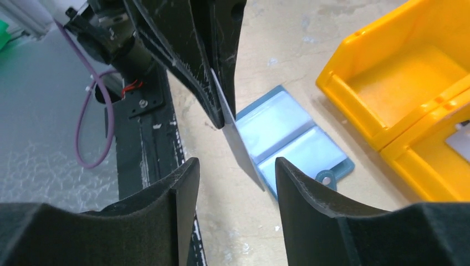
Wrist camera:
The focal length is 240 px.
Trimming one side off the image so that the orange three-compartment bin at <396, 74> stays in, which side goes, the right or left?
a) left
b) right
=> a
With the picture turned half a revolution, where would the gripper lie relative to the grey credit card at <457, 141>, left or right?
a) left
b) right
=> b
